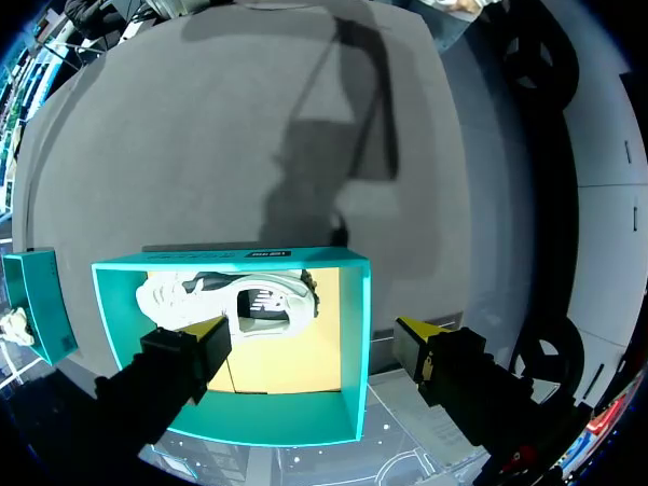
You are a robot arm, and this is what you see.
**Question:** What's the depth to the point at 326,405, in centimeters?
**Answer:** 34.4 centimeters

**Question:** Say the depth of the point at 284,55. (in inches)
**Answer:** 12.7 inches

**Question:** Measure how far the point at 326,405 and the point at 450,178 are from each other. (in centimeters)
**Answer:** 49.0 centimeters

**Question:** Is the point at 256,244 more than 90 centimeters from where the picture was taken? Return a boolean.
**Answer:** false

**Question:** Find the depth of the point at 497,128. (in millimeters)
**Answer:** 391 millimeters

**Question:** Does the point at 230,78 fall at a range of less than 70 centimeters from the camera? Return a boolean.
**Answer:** true

